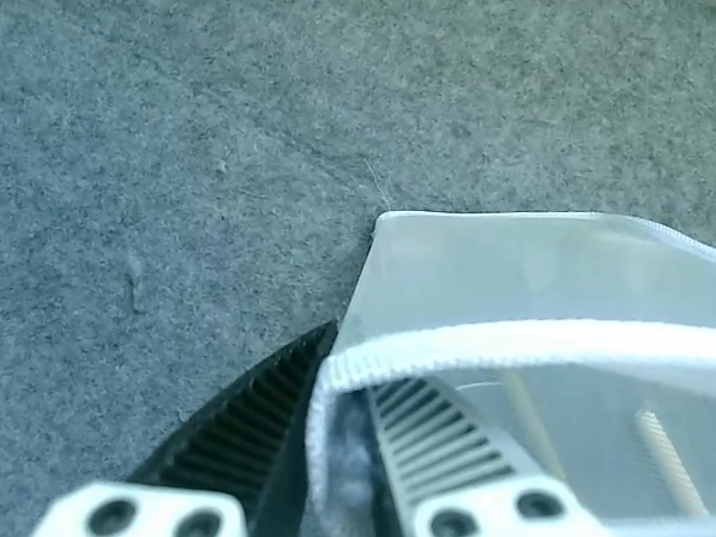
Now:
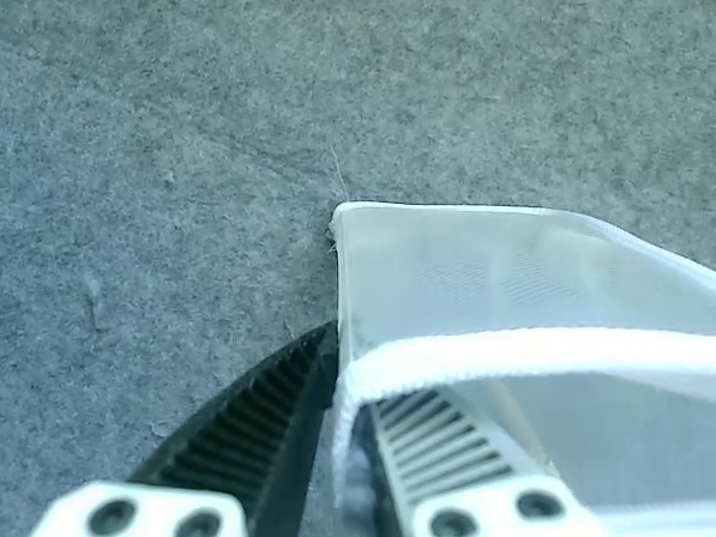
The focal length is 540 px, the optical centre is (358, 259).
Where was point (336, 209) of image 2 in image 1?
[379, 216]
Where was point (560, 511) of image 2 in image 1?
on the gripper
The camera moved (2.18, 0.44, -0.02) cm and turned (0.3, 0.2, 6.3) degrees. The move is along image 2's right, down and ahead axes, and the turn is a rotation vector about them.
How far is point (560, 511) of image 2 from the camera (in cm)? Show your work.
Match in image 1: it moves with the camera, so can't triangulate
Depth by eye ≈ 7.5 cm
